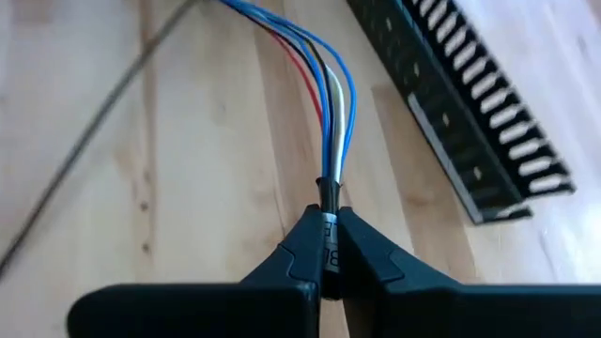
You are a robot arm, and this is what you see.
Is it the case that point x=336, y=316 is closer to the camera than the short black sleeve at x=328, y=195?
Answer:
No
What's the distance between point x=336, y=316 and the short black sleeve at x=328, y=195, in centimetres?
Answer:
13 cm
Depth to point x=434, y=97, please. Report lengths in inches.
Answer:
9 in
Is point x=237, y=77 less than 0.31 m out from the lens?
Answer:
Yes
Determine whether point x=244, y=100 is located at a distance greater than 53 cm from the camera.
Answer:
No
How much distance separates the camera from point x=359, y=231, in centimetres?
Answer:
8 cm
